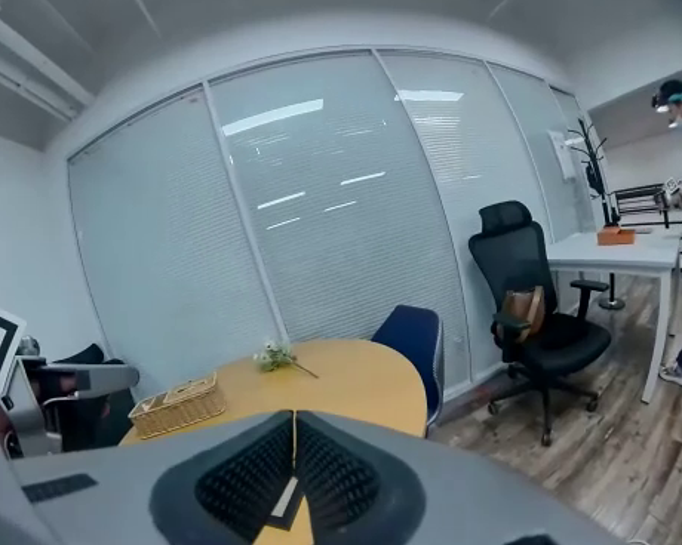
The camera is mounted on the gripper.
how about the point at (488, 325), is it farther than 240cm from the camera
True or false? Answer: false
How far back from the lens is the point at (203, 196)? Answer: 97.3cm
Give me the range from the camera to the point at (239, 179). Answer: 101.6cm
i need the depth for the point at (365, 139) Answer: 116.5cm
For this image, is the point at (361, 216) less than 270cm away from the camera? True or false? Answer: true
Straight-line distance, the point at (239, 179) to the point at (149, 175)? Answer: 52.2cm
